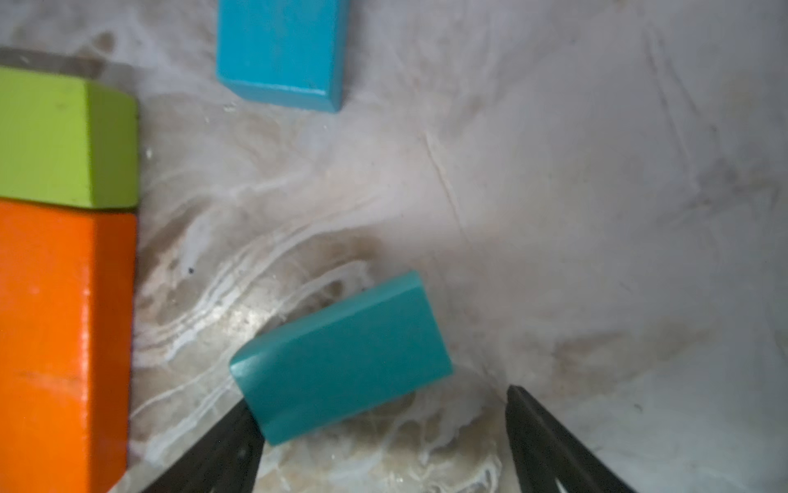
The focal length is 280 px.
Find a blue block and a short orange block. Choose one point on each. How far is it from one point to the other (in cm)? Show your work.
Blue block: at (343, 360), depth: about 8.0 cm
Short orange block: at (67, 250), depth: about 7.4 cm
Difference across the image: about 7.9 cm
Depth difference = 8.0 - 7.4 = 0.6 cm
Straight-line distance = sqrt(difference across the image^2 + depth difference^2) = sqrt(7.9^2 + 0.6^2) = 7.9 cm
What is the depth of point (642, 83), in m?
0.083
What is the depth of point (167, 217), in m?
0.086
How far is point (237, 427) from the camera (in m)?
0.077
